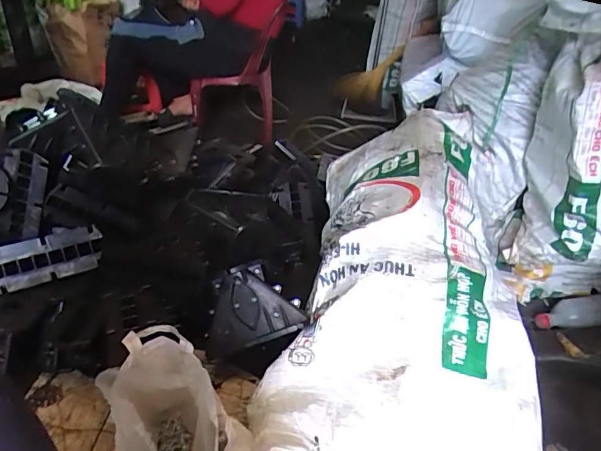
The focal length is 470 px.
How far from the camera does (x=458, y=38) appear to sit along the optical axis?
5.863ft

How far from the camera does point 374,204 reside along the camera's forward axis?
1.025 metres

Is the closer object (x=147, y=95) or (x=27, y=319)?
(x=27, y=319)

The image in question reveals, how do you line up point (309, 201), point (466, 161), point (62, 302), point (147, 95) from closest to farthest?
point (62, 302)
point (466, 161)
point (309, 201)
point (147, 95)

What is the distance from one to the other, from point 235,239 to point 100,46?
1.944m

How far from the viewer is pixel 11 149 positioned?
0.996 meters

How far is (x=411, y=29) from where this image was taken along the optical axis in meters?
2.526

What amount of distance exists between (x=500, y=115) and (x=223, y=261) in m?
0.849

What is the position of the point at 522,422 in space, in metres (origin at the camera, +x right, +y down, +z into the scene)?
(0.346, 0.306, 0.731)

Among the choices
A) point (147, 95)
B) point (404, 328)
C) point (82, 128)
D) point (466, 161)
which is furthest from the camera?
point (147, 95)

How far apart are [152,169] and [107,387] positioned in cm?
61.1

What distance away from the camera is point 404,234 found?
89.5 centimetres

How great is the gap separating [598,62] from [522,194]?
35.0 cm

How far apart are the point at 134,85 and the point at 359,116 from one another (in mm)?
1196

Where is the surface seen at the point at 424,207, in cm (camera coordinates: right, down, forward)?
(24.7, -3.6, 93.6)

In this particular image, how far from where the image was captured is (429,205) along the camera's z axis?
0.945 meters

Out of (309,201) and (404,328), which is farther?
(309,201)

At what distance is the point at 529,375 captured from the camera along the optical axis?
0.777m

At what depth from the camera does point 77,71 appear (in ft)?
8.289

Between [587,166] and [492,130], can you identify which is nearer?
[587,166]

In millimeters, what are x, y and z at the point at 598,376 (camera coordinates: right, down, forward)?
(585, 295, 920)

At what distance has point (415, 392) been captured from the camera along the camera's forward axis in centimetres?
77.7

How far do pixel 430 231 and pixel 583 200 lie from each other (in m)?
0.389
